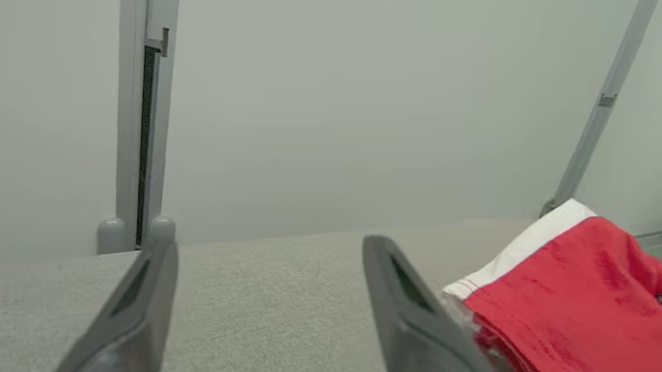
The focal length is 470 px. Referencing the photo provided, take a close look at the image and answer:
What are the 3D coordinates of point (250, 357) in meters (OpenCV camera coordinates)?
(-0.045, 0.096, 0.254)

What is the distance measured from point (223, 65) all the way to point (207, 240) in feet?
0.890

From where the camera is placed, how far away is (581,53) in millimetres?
1030

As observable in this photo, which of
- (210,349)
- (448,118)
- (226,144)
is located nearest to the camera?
(210,349)

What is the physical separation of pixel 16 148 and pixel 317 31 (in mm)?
426

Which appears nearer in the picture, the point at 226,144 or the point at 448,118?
the point at 226,144

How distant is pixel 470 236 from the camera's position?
1.730 ft

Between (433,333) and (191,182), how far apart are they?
63.3 centimetres

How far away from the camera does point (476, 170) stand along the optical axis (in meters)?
1.007

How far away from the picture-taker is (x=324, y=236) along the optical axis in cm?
45.3

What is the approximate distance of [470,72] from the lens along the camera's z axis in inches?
34.71

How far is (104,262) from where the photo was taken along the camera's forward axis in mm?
334

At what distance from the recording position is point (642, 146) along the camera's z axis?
1.195 meters

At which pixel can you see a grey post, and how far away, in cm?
(134, 43), 56.0 cm

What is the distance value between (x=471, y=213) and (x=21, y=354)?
37.88 inches

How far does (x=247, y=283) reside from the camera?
33.0 centimetres

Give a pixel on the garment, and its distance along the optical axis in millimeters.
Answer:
(624, 348), 272 millimeters

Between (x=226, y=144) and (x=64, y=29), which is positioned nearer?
(x=64, y=29)

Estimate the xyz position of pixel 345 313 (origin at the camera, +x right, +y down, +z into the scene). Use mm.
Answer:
(10, 87, 317)
